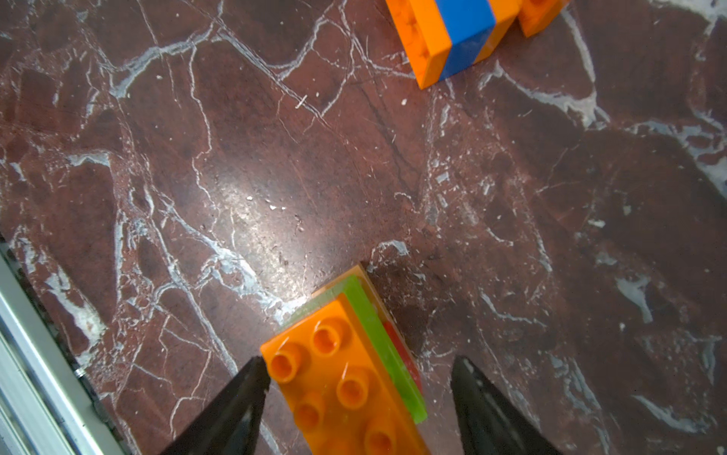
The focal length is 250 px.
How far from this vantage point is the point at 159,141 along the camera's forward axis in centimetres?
15.9

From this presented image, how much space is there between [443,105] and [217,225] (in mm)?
147

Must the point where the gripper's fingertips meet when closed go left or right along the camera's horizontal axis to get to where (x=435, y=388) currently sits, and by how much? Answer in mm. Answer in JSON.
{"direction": "right", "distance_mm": 44}

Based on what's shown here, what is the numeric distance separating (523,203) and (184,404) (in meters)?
0.23

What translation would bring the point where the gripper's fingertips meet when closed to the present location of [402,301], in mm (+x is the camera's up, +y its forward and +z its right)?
(9, 51, 25)

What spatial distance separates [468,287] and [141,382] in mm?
214

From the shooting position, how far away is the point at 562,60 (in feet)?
0.43

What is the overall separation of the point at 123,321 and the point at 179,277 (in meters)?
0.05

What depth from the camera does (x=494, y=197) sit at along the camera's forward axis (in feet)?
0.45

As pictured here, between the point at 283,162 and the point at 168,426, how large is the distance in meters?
0.18

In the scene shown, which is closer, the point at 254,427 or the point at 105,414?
the point at 254,427

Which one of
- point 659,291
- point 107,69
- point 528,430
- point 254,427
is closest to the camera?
point 528,430

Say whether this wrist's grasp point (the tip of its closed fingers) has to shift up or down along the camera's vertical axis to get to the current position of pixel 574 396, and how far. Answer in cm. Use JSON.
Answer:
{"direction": "down", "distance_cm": 3.6}

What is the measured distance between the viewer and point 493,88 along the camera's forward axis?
136mm

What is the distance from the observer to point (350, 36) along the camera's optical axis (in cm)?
14.4

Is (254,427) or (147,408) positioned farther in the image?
(147,408)

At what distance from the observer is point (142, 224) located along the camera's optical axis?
16.2 centimetres

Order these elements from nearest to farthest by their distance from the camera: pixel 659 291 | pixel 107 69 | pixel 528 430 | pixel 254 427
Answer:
pixel 528 430 → pixel 254 427 → pixel 659 291 → pixel 107 69

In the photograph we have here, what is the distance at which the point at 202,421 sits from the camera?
65mm

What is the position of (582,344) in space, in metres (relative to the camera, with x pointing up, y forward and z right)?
(-0.060, 0.136, 0.120)

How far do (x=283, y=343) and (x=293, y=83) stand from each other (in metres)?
0.13

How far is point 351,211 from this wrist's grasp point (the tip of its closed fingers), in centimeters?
7.7

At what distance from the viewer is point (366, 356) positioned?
0.261 feet

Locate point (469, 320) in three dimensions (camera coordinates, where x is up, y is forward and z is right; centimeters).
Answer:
(-5.0, 14.2, 6.3)

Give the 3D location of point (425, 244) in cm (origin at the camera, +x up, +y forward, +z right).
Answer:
(-1.1, 14.3, 3.8)

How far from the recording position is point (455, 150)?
13.9 centimetres

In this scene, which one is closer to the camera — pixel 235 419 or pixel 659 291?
pixel 235 419
